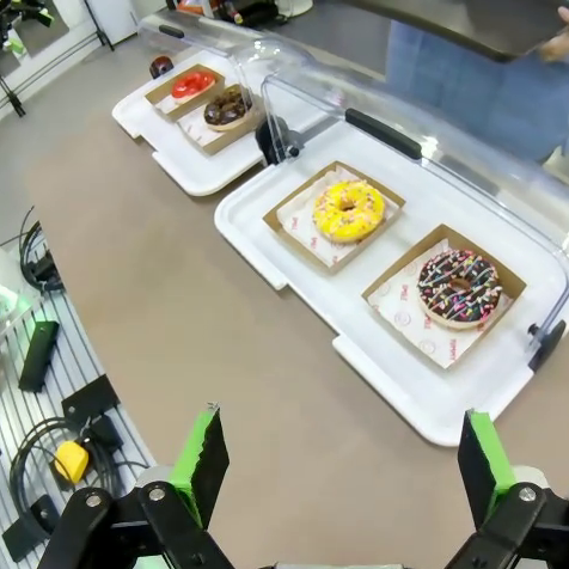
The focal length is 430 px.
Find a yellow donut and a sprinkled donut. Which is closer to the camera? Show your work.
Yellow donut: pixel (348, 212), depth: about 54.5 cm
Sprinkled donut: pixel (459, 289), depth: about 46.3 cm
Compare the depths: 46.3 < 54.5
Closer to the camera: sprinkled donut
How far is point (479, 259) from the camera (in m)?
0.467
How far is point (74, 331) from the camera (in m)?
0.758
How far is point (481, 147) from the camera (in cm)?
35.9
